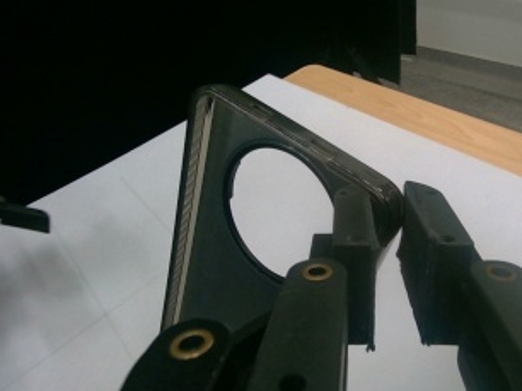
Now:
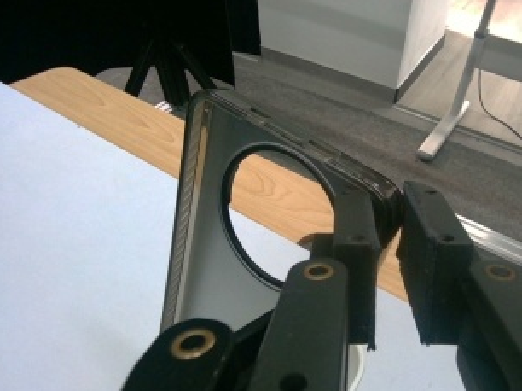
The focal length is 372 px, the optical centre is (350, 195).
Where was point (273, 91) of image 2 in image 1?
[431, 87]
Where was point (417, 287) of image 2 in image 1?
on the gripper
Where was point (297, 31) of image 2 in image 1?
[456, 26]
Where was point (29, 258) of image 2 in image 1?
hidden
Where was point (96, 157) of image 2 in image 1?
[370, 130]
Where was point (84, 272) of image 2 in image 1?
hidden
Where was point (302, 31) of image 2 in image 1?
[462, 26]
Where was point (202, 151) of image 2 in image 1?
moved
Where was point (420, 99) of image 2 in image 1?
out of view
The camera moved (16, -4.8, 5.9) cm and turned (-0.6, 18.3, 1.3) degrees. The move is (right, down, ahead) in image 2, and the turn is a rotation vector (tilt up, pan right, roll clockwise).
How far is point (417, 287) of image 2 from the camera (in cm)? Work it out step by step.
Same point in image 1: it moves with the camera, so can't triangulate
Depth by eye ≈ 8.4 cm
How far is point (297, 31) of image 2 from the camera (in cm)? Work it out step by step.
Same point in image 1: (456, 26)
Lens distortion: small
With the camera's turn undone = (456, 26) rotated by (0.6, -18.3, -1.3) degrees = (331, 26)
Disparity in x = 331 - 297 = 34 px
Pixels from centre = 331 - 350 = -19 px
Depth = (focal length * move right - pixels from centre * move ahead) / disparity = (372 * 16 - (-19) * 5.9) / 34 = (5952 - (-112.1)) / 34 = 6064.1 / 34 = 178.4 cm
